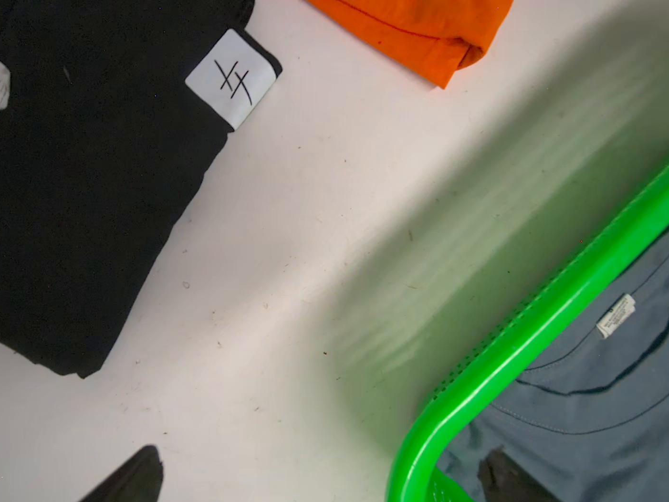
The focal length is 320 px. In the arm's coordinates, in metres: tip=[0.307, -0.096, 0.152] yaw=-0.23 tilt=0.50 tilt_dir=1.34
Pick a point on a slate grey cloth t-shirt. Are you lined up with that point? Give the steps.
Slate grey cloth t-shirt: pixel (643, 420)
Going straight down, the gripper lands at: (327, 360)
Gap right in the picture ≈ 0.214 m
Gap up in the picture ≈ -0.036 m
Picture right, in the arm's axes = (cos(yaw), sin(yaw)) = (cos(-0.23), sin(-0.23)) = (0.974, -0.228)
Picture up, in the arm's axes = (-sin(yaw), cos(yaw)) = (0.228, 0.974)
Move = gap right × picture right + gap up × picture up = 0.214 × (0.974, -0.228) + (-0.036) × (0.228, 0.974) = (0.200, -0.084) m
Target = tip + move = (0.307, -0.096) + (0.200, -0.084) = (0.507, -0.180) m
Distance to move = √(0.200² + (-0.084)²) = 0.217 m
Lined up (within 0.02 m)? 0.217 ≥ 0.02, so no
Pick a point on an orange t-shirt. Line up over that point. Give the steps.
Orange t-shirt: pixel (433, 34)
Going straight down, the gripper lands at: (327, 360)
Gap right in the picture ≈ 0.076 m
Gap up in the picture ≈ 0.212 m
Picture right, in the arm's axes = (cos(yaw), sin(yaw)) = (cos(-0.23), sin(-0.23)) = (0.974, -0.228)
Picture up, in the arm's axes = (-sin(yaw), cos(yaw)) = (0.228, 0.974)
Move = gap right × picture right + gap up × picture up = 0.076 × (0.974, -0.228) + 0.212 × (0.228, 0.974) = (0.122, 0.189) m
Target = tip + move = (0.307, -0.096) + (0.122, 0.189) = (0.429, 0.093) m
Distance to move = √(0.122² + 0.189²) = 0.225 m
Lined up already (within 0.02 m)? 0.225 ≥ 0.02, so no
